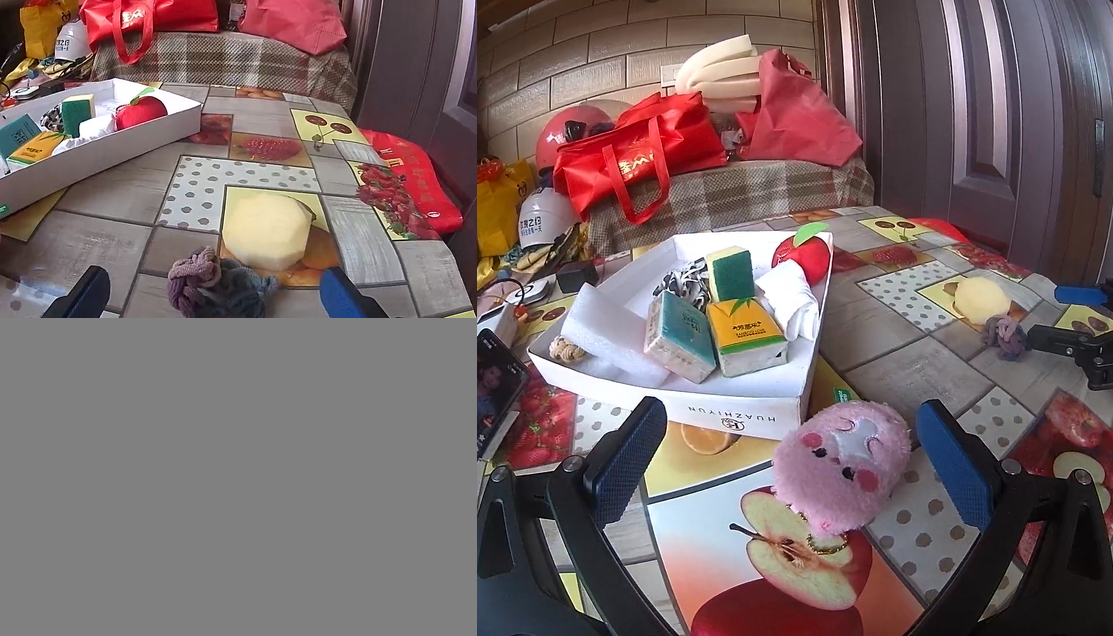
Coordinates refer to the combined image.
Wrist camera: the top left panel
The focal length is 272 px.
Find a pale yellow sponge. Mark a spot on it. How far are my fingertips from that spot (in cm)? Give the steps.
Where the fingertips would meet: at (217, 266), depth: about 12.9 cm
Pale yellow sponge: at (269, 230), depth: about 18.3 cm
Forward = object depth - fingertip depth = 18.3 - 12.9 = 5.4 cm
Right of the fingertips: about 3.7 cm
Down from the fingertips: about -1.0 cm
Straight-line distance = sqrt(forward^2 + right^2 + down^2) = sqrt(5.4^2 + 3.7^2 + (-1.0)^2) = 6.6 cm
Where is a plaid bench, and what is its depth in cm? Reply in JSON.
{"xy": [225, 63], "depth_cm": 64.8}
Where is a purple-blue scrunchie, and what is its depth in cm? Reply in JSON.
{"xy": [217, 291], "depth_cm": 15.1}
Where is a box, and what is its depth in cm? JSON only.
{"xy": [78, 168], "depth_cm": 25.4}
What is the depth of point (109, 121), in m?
0.287
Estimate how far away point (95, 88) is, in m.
0.459
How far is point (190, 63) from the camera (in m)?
0.665
